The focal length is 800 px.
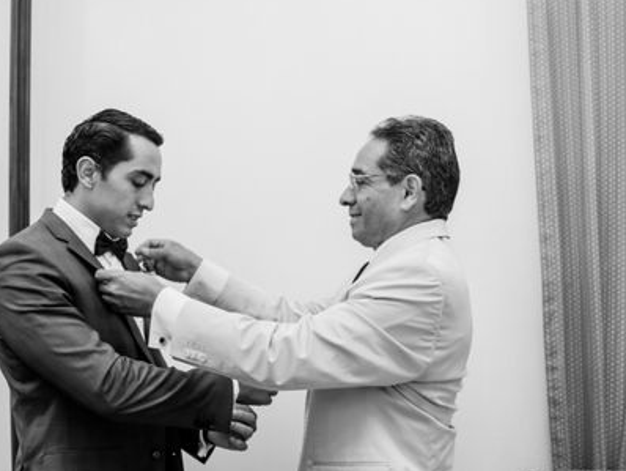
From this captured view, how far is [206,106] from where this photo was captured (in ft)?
9.18

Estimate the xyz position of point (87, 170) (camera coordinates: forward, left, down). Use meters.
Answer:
(1.77, 0.51, -0.15)

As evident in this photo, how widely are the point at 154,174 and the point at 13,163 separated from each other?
112 centimetres

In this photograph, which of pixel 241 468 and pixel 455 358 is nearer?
pixel 455 358

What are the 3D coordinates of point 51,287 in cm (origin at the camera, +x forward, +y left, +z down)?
(156, 52, 10)

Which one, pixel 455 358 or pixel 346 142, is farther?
pixel 346 142

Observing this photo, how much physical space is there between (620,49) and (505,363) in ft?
3.24

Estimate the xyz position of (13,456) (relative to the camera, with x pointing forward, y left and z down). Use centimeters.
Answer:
(267, 103, 76)

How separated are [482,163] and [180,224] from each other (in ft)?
3.41

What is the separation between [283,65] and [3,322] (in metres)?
1.50

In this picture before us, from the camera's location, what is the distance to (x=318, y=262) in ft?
8.82

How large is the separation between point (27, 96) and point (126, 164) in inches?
48.2

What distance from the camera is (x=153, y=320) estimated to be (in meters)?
1.68

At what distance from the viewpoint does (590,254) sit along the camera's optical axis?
2.39 metres

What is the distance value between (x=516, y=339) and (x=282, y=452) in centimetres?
85

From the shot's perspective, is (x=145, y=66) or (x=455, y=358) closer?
(x=455, y=358)

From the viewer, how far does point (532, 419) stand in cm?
251

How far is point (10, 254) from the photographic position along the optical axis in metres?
1.58

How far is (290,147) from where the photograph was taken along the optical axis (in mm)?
2722

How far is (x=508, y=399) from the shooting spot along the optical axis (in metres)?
2.53

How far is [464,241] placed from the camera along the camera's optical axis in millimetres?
2583
